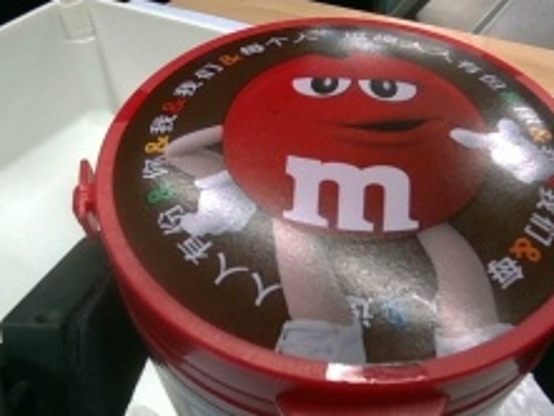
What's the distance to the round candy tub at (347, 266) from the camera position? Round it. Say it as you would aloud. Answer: Six centimetres.
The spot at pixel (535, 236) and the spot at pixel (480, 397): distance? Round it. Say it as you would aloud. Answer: Two centimetres.
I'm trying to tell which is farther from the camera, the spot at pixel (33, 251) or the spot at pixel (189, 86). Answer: The spot at pixel (33, 251).
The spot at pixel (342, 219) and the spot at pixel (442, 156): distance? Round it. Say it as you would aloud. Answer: Two centimetres.
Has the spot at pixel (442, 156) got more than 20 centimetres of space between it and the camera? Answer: No.
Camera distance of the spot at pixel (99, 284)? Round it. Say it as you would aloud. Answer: Eight centimetres.
